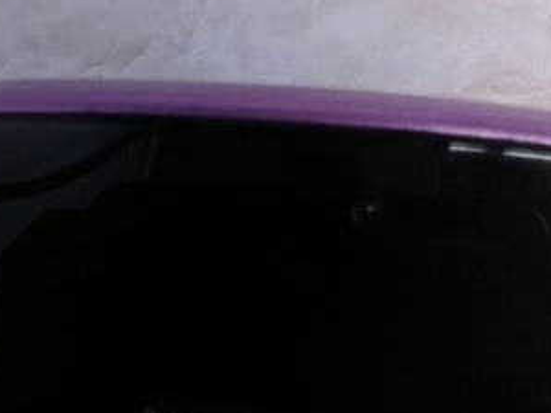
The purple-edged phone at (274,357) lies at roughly 2.2 in from the camera.
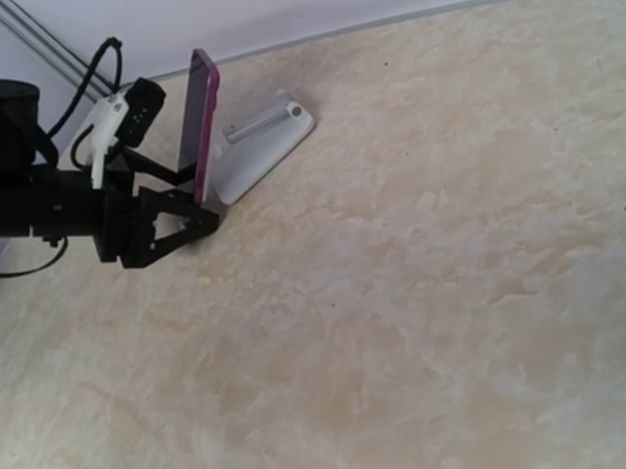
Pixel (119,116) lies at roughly 18.6 in from the camera.
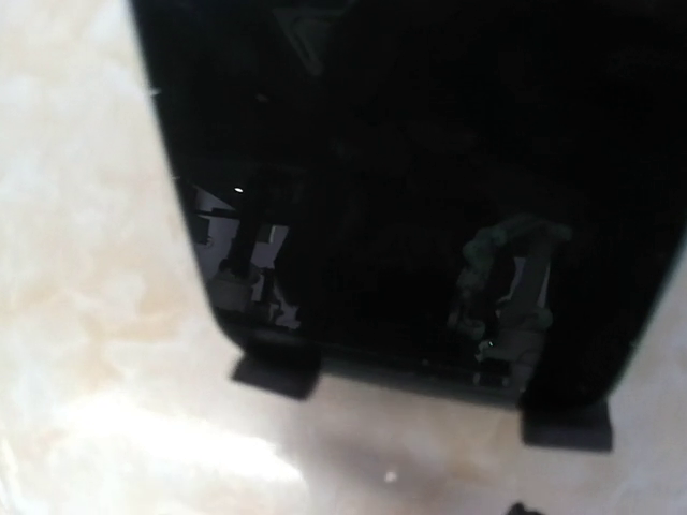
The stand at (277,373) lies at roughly 4.0 in from the camera.
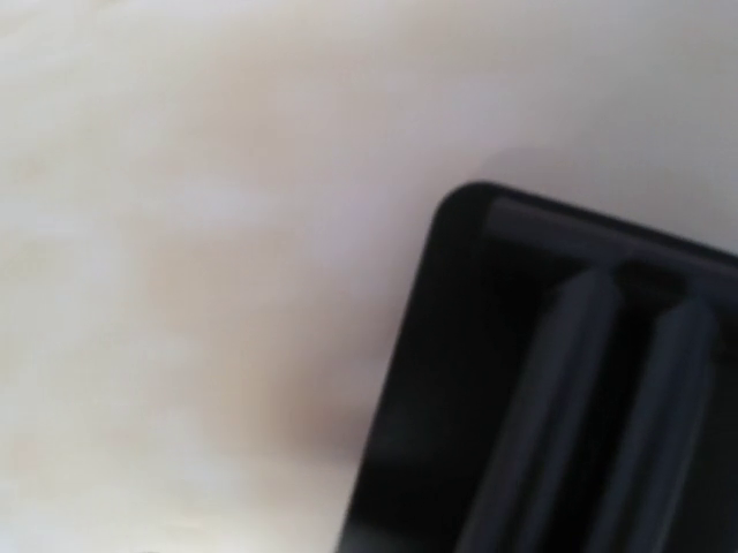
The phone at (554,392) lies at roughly 2.9 in from the camera.
